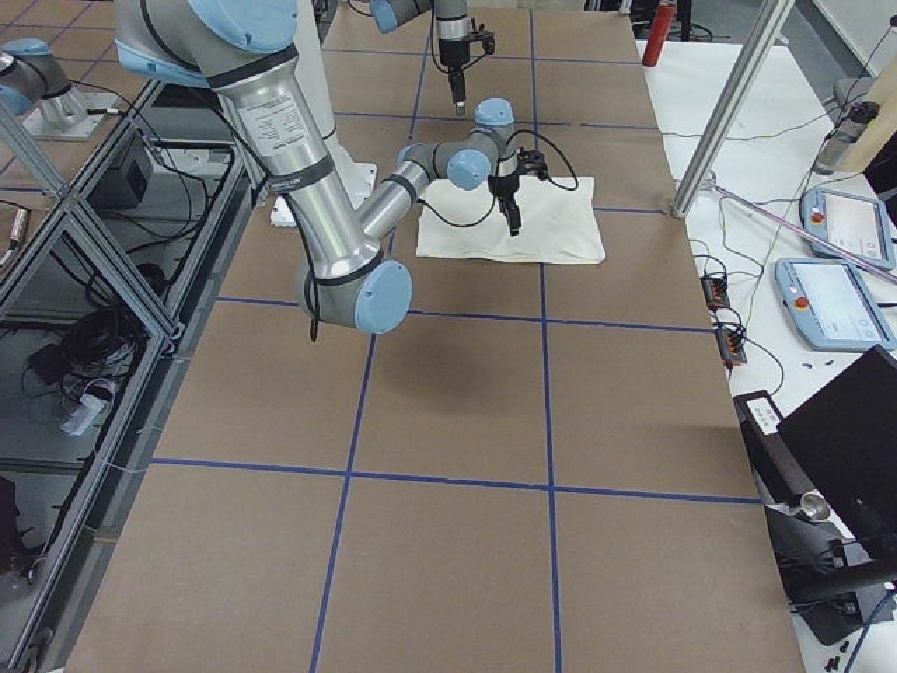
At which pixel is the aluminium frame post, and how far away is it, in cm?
(737, 96), 113.2 cm
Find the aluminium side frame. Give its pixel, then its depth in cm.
(112, 276), 177.8 cm
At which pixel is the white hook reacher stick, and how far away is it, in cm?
(712, 181), 167.4 cm
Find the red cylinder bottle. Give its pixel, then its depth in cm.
(662, 24), 196.4 cm
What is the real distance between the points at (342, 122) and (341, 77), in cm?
28.2
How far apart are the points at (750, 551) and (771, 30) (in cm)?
100.1
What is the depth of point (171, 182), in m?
2.601
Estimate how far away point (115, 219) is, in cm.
244.4
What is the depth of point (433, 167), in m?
1.061
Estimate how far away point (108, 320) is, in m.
2.053
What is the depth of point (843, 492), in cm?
90.5
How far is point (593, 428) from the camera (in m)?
1.078
